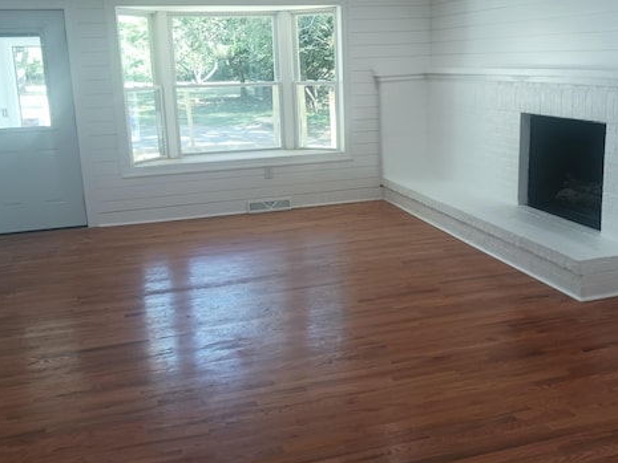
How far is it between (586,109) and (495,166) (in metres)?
1.37

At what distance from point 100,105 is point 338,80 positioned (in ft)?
7.85

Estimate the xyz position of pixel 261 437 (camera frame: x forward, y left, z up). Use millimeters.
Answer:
(2677, 196, -850)

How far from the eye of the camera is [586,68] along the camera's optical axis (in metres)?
4.34

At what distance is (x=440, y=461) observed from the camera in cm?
246

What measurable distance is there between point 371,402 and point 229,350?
93 cm

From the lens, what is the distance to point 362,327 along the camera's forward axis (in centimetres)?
369

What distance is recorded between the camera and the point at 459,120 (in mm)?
6149

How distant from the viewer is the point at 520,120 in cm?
513

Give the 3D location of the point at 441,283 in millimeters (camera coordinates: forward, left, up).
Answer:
(4351, -916, -356)

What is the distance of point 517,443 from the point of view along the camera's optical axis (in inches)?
99.4

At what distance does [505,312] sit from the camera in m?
3.81

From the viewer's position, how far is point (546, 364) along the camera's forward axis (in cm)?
316

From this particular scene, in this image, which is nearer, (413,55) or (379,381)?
(379,381)

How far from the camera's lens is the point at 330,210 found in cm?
656

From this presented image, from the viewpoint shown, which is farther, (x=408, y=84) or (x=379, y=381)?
(x=408, y=84)

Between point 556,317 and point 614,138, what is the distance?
132 centimetres

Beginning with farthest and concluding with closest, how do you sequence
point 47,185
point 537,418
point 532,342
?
point 47,185, point 532,342, point 537,418

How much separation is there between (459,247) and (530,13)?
198 cm

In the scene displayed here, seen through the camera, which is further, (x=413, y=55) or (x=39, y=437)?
(x=413, y=55)

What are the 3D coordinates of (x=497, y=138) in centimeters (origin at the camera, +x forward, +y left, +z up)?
(551, -167, 82)

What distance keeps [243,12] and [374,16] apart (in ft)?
4.47

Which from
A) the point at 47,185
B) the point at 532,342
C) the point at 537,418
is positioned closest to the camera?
the point at 537,418
